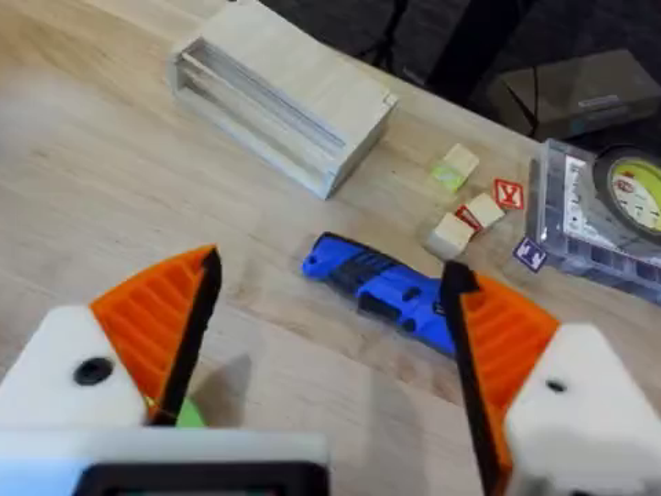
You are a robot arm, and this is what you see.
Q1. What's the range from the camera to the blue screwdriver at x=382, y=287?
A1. Around 16.0 inches

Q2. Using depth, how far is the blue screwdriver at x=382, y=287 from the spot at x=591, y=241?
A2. Around 8.6 inches

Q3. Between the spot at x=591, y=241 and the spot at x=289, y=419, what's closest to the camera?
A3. The spot at x=289, y=419

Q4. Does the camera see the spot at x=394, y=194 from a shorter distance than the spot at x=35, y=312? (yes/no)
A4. No

